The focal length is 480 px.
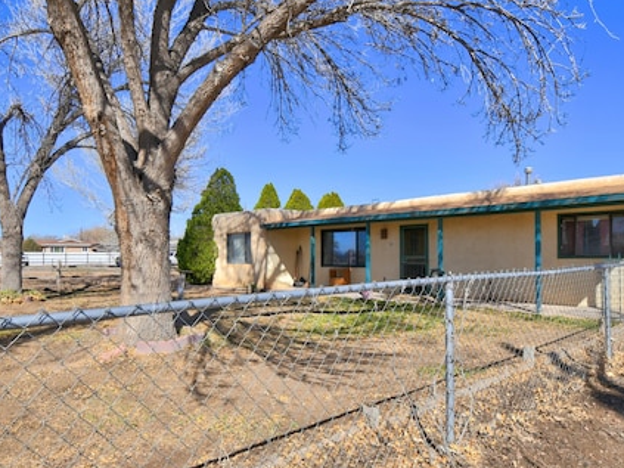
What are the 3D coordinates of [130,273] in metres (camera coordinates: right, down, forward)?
(-2.22, 0.49, 5.75)

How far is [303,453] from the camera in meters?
3.04

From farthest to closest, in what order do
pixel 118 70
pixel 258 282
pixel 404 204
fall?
pixel 258 282 > pixel 404 204 > pixel 118 70

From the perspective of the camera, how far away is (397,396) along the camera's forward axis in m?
4.36

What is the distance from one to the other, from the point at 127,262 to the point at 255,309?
492cm

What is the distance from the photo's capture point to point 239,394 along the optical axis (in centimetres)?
441

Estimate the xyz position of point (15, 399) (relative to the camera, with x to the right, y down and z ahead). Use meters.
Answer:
(-2.80, 1.56, 4.36)

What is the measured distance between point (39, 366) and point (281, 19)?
4714 millimetres

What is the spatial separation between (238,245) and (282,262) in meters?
2.02

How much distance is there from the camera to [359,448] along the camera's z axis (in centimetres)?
324

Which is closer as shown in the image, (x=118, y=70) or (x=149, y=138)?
(x=149, y=138)

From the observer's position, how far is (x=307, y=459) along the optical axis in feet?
9.98

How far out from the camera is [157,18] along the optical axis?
656 cm

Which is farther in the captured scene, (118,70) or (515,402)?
(118,70)

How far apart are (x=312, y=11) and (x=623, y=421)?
5648mm

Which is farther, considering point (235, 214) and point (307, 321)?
point (235, 214)

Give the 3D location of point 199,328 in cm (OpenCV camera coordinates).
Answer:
(-151, 128, 633)

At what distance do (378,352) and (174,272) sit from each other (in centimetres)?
2159

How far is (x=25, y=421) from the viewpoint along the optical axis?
3860 millimetres

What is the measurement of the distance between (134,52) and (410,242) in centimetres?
1009

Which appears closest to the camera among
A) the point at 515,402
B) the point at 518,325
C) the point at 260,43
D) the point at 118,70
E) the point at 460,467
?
the point at 460,467

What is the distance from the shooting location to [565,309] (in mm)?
10401

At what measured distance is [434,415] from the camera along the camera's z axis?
3.81 metres
